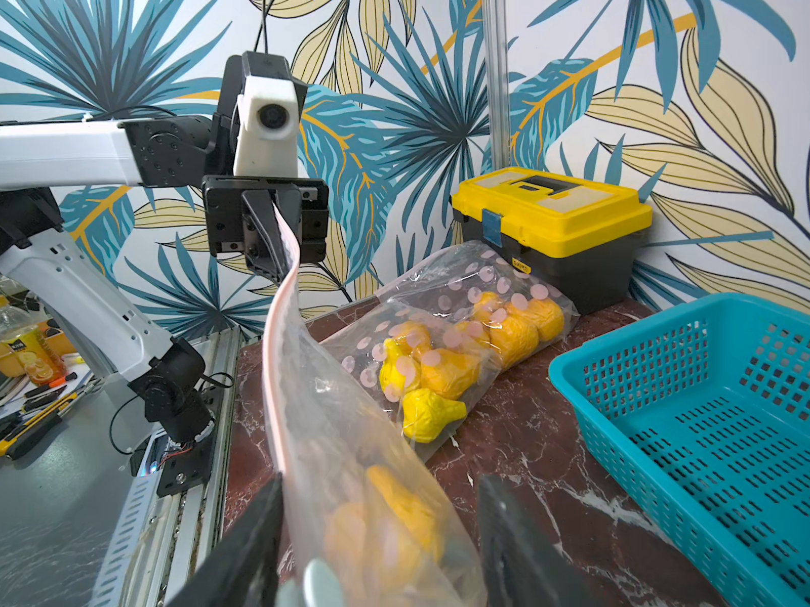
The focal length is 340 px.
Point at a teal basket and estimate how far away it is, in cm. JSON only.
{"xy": [720, 397], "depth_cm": 41.0}
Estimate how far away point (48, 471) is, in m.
0.557
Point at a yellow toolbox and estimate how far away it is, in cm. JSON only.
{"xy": [565, 226], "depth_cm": 49.7}
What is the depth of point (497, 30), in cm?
72.3
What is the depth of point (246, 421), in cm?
56.4
